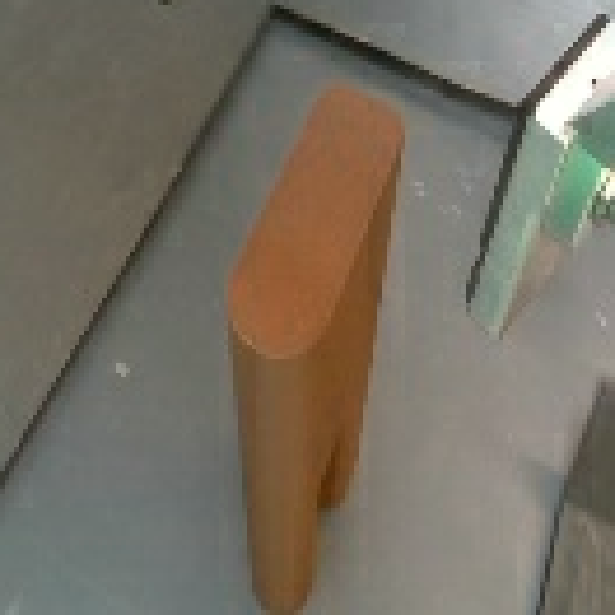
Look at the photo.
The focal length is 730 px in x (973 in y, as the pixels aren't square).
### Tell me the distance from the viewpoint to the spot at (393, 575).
~11.4 inches

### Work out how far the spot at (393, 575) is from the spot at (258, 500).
~3.8 inches

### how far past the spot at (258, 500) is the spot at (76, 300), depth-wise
~4.1 inches

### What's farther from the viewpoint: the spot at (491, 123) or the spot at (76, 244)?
the spot at (491, 123)

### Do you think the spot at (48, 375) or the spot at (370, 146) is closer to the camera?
the spot at (370, 146)

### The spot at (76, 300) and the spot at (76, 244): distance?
~0.7 inches

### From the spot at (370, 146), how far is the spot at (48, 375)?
~7.3 inches

